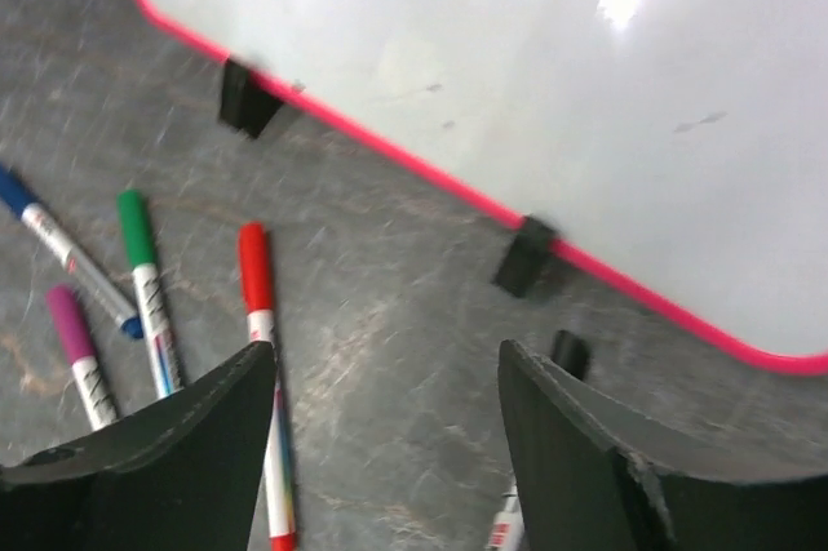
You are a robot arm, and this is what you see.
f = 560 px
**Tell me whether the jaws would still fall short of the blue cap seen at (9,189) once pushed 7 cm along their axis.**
yes

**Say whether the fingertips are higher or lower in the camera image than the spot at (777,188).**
lower

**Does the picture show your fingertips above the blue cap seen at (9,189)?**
no

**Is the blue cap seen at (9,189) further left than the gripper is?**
yes

